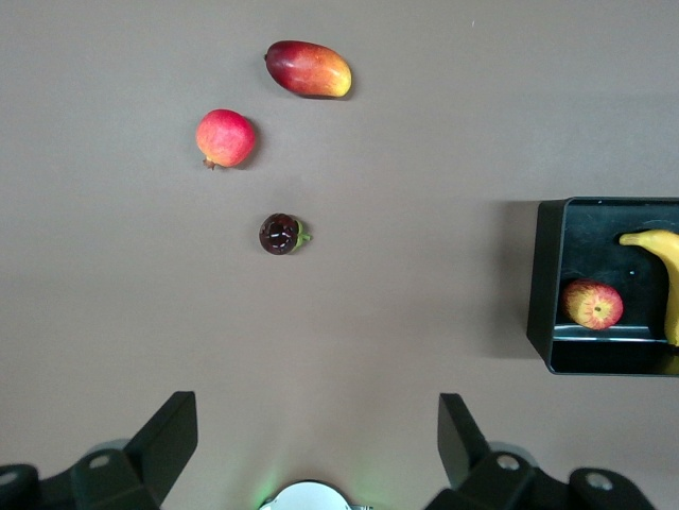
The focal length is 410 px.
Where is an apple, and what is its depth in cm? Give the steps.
Pixel: (590, 302)
Edges: (584, 325), (600, 281)
Size in the image = sqrt((600 - 584)^2 + (325 - 281)^2) = 47 px
Physical size: about 6.6 cm
Distance from the camera = focal length * physical size / size in the image = 410 * 6.6 / 47 = 57.6 cm
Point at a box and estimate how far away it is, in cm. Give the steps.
Pixel: (578, 231)
Edges: (603, 198), (603, 373)
Size in the image = 373 - 198 = 175 px
Physical size: about 25.1 cm
Distance from the camera = focal length * physical size / size in the image = 410 * 25.1 / 175 = 58.8 cm
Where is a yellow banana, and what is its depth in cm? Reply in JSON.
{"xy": [661, 243], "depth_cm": 57.4}
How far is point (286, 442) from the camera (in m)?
0.71
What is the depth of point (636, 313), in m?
0.64
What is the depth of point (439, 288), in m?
0.65
